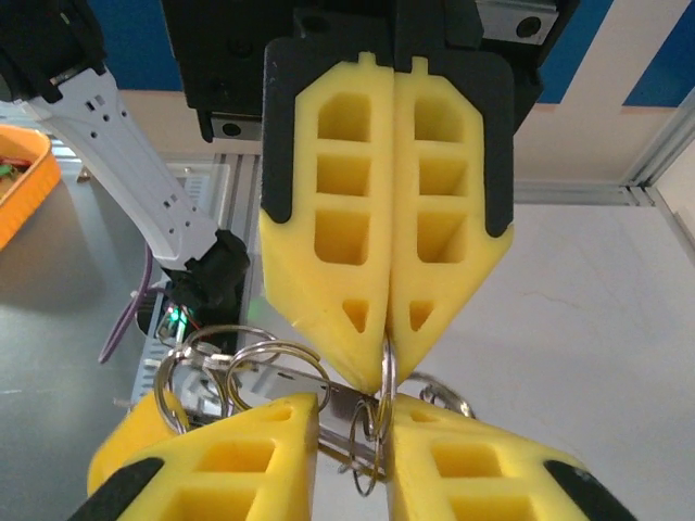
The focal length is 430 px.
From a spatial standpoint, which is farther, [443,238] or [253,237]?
[253,237]

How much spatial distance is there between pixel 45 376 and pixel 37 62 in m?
0.380

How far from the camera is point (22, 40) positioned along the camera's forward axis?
30.3cm

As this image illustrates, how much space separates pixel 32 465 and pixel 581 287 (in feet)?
2.456

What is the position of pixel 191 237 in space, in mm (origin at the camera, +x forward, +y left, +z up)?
(444, 160, 24)

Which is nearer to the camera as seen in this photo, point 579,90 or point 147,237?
point 147,237

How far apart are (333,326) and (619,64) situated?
773 mm

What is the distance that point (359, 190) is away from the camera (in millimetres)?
88

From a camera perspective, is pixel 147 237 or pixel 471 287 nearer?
pixel 471 287

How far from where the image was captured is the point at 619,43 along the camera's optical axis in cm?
62.1

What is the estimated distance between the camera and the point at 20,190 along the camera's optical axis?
2.009ft

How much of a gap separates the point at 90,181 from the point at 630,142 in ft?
3.125

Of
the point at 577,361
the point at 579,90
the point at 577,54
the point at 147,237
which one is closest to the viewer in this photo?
the point at 147,237

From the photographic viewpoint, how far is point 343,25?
0.295 feet

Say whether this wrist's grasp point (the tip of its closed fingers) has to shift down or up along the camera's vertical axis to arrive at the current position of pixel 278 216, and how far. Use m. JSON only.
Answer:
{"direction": "up", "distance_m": 0.042}

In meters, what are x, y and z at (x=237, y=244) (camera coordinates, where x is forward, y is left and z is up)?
(0.492, 0.125, 0.018)

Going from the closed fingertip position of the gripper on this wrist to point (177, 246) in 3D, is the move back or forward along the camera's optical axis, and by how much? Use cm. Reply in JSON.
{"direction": "forward", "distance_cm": 34.0}

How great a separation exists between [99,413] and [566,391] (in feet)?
1.900

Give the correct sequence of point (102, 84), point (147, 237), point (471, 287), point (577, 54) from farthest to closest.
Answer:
1. point (577, 54)
2. point (147, 237)
3. point (102, 84)
4. point (471, 287)

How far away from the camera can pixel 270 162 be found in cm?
8.0

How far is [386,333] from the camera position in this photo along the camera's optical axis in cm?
8.1

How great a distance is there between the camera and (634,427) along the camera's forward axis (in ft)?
1.731

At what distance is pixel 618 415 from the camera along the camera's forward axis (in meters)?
0.534

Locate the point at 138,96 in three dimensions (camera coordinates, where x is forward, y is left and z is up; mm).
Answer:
(663, 324, 258)

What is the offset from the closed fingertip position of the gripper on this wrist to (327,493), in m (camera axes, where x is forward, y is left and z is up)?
(0.372, 0.021, -0.222)

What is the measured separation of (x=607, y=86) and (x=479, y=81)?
0.747 metres

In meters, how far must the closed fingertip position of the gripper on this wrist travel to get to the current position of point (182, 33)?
0.096
